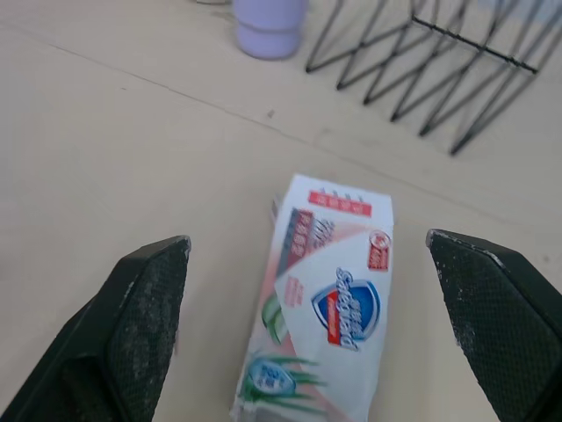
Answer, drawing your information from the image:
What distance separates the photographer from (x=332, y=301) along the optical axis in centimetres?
14.4

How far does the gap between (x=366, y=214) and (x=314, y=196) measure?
28mm

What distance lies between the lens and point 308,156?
24.4cm

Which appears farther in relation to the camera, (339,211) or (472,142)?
(472,142)

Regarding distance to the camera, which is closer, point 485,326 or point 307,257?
point 485,326

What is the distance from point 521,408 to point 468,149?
23.0 cm

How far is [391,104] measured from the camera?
0.939 ft

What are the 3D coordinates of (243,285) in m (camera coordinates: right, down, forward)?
(-0.019, 0.037, 0.176)

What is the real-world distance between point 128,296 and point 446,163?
23.9cm

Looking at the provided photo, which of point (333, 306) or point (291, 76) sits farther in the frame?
point (291, 76)

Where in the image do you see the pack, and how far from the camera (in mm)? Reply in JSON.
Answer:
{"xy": [325, 300], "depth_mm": 144}

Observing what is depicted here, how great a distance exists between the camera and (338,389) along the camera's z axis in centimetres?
12.8

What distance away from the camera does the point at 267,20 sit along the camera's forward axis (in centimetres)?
30.2

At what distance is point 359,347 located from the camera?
0.443 ft

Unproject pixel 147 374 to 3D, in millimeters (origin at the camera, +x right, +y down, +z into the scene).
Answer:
(-27, 33, 70)

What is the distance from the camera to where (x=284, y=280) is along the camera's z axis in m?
0.15

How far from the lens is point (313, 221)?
16.7 cm

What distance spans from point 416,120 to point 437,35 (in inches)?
5.78
